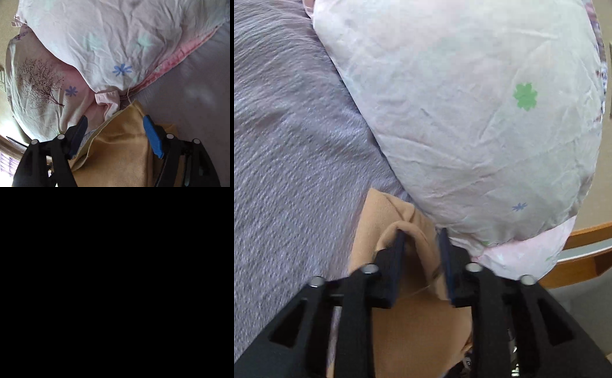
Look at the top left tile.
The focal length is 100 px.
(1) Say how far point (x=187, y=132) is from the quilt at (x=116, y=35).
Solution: Around 13.7 cm.
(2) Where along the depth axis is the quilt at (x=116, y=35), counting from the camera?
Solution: Around 9.1 cm.
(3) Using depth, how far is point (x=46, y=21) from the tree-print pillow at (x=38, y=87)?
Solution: Around 13.5 cm.
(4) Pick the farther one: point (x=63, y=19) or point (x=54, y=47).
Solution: Point (x=54, y=47).
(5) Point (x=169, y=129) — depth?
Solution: Around 10.3 cm.
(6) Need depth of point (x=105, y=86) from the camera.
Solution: Around 16.3 cm.
